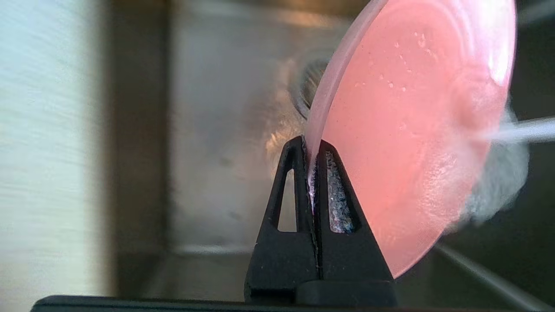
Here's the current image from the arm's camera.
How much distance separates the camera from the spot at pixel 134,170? roughly 28.8 cm
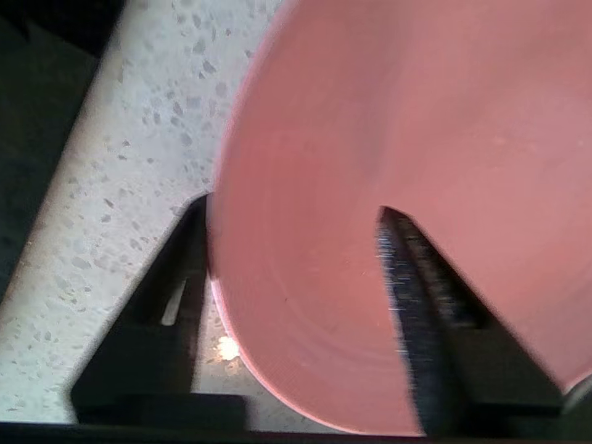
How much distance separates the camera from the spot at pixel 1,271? roughly 12.1 cm
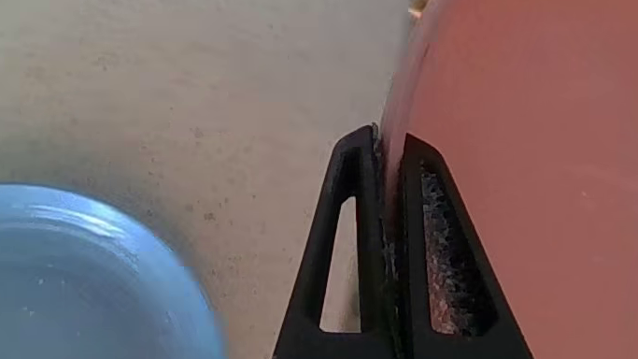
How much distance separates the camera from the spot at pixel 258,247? roughly 32.8 cm
